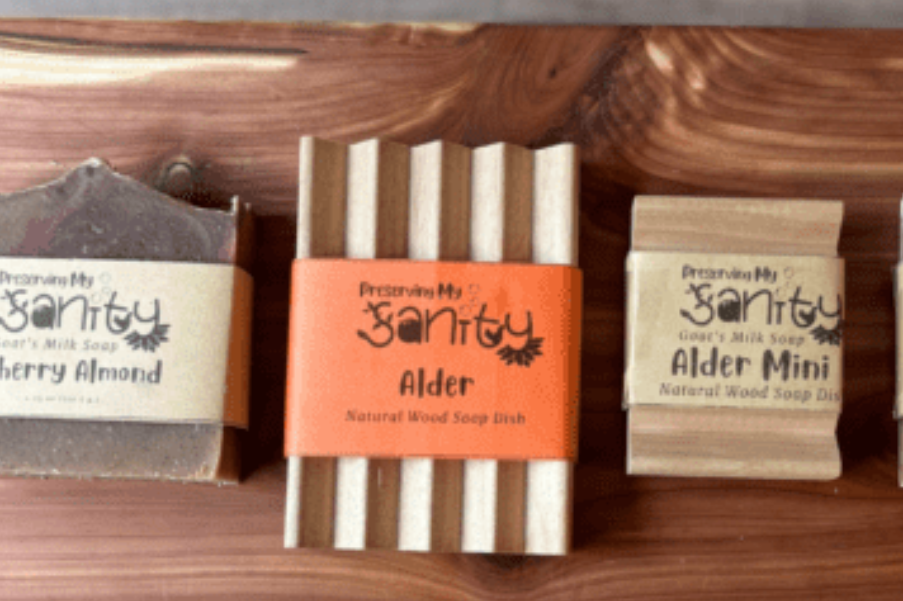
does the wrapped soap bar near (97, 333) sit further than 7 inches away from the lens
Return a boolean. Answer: true
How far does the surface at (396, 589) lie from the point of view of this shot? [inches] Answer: ~16.8 inches
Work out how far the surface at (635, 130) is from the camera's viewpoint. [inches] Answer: ~17.4 inches
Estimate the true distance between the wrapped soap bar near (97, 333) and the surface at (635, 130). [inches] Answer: ~6.3 inches
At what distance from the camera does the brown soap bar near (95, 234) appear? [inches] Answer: ~16.4 inches
